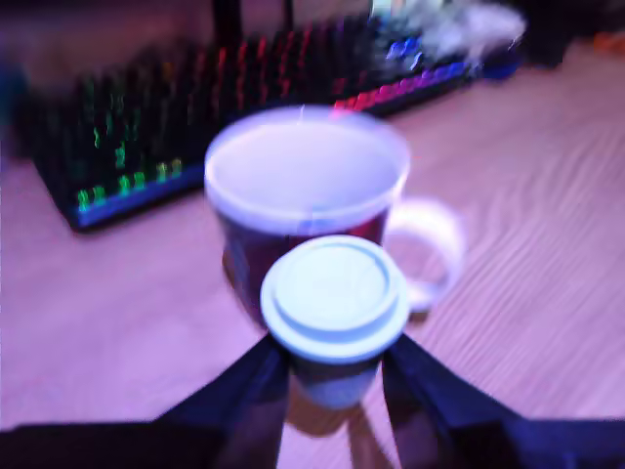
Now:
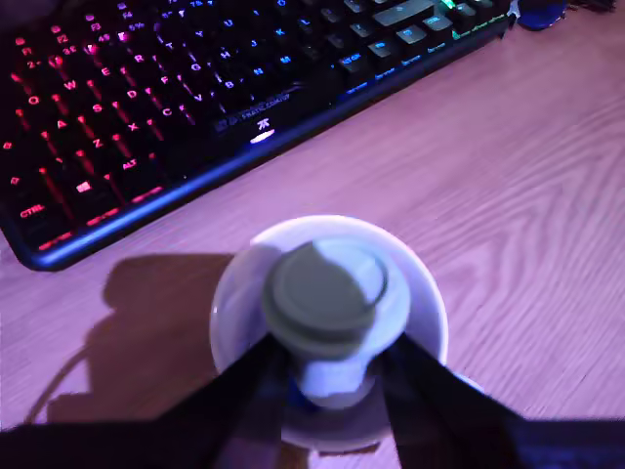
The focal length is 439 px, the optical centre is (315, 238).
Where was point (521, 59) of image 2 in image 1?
[488, 100]
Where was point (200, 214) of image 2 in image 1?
hidden
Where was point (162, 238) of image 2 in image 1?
[182, 209]
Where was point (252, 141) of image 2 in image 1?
hidden
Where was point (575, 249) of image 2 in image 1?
[558, 208]
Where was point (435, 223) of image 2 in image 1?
[422, 195]
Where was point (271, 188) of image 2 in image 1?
hidden
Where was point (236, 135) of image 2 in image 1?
hidden
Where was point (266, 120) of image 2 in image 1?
hidden
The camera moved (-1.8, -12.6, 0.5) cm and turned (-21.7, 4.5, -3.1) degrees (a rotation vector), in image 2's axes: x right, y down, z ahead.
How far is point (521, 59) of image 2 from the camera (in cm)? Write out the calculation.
In image 1: (488, 100)
Lens distortion: small
Without the rotation = (488, 100) rotated by (21.7, -4.5, 3.1) degrees = (495, -99)
Shift in y = -99 - 59 = -158 px
Pixels from centre = -99 - 238 = -337 px
Depth = (focal length · move down - pixels from centre · move ahead) / shift = (439 · (-12.6) - (-337) · 0.5) / (-158) = (-5531.4 - (-168.5)) / (-158) = -5362.9 / (-158) = 33.9 cm
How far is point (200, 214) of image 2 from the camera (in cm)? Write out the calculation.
In image 1: hidden, so can't triangulate
Depth ≈ 25.3 cm
